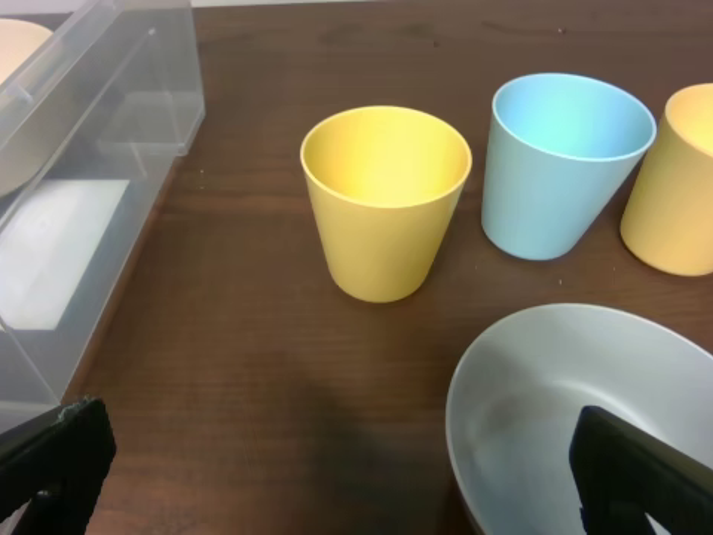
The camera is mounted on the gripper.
1. Judging from the image, how far is the point at (x=143, y=146) from the point at (x=73, y=80) in mm? Format: JSON
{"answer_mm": 84}
2. how much farther is the point at (x=143, y=146) compared to the point at (x=447, y=385)
(Unit: mm) Format: JSON
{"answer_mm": 39}
3. distance camera the point at (x=459, y=513)
(Unit: mm) Format: JSON
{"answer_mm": 194}
4. How far is the point at (x=15, y=458) from where the picture was taken in mm? Format: JSON
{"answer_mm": 67}
5. Does the point at (x=428, y=192) or the point at (x=73, y=80) sit farther from the camera? Format: JSON
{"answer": "point at (x=428, y=192)"}
6. Depth of the point at (x=363, y=195) from the viewer in mm? Format: JSON
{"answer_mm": 259}
